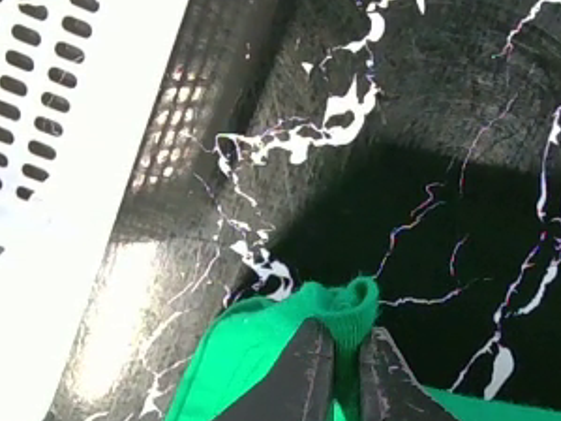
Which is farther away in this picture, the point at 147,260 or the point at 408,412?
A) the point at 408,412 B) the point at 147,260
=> B
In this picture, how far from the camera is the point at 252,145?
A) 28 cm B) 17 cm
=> A
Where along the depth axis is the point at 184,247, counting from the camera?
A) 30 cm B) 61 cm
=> A
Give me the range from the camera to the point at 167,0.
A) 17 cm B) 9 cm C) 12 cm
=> A
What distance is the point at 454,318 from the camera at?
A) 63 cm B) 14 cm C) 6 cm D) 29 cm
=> D
